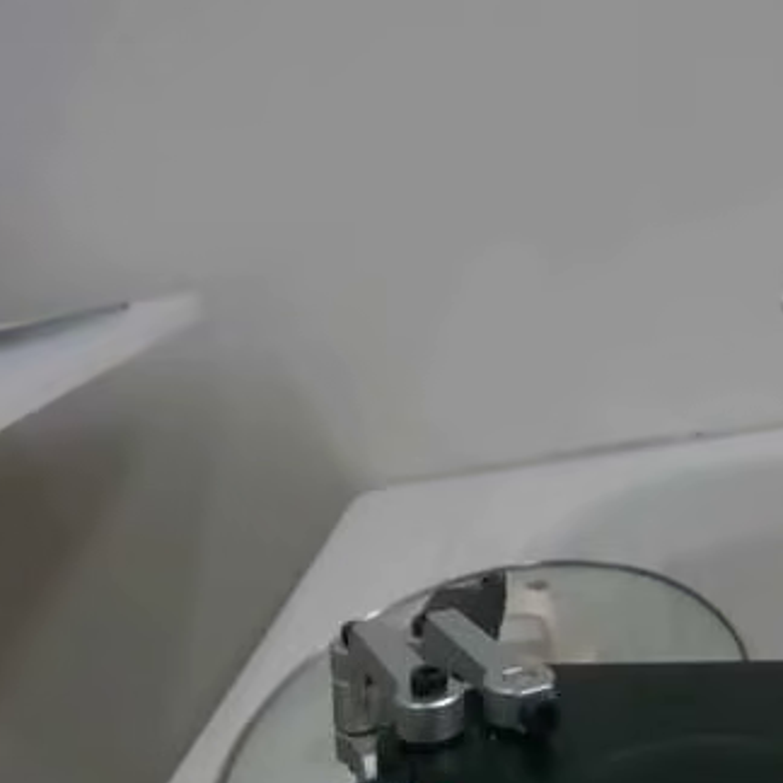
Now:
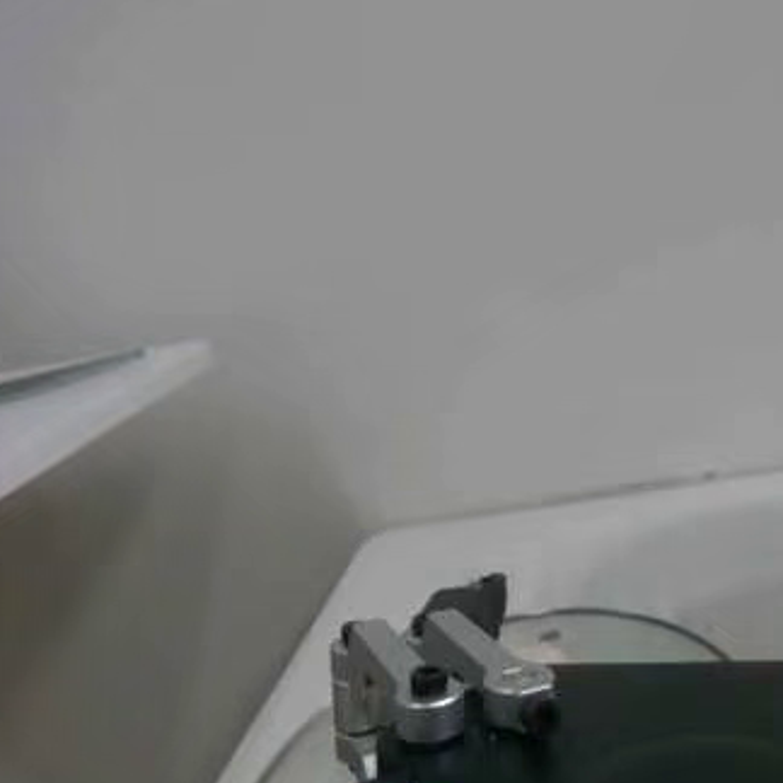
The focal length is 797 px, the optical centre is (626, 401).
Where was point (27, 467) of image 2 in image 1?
[10, 410]
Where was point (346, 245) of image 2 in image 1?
[333, 198]
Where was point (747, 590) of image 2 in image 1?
[734, 542]
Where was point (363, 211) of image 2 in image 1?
[350, 164]
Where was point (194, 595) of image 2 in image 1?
[184, 552]
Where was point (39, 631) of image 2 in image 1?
[30, 588]
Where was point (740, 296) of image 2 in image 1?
[730, 252]
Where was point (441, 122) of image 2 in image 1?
[427, 72]
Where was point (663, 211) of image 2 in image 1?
[653, 165]
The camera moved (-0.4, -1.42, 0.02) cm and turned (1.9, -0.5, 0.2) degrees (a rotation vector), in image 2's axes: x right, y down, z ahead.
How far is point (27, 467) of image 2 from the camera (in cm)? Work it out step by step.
In image 1: (10, 410)
Lens distortion: too large to triangulate
Depth ≈ 39.2 cm
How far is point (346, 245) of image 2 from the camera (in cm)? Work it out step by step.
In image 1: (333, 198)
Lens distortion: small
Corrected for the turn = (333, 198) rotated by (-1.9, 0.5, -0.2) degrees = (342, 228)
Shift in y = 228 − 245 = -17 px
Pixels from centre = 228 − 401 = -173 px
Depth = (focal length × move down − pixels from centre × move ahead) ÷ shift = (797 × (-1.42) − (-173) × 0.02) ÷ (-17) = (-1131.74 − (-3.46)) ÷ (-17) = -1128.28 ÷ (-17) = 66.4 cm
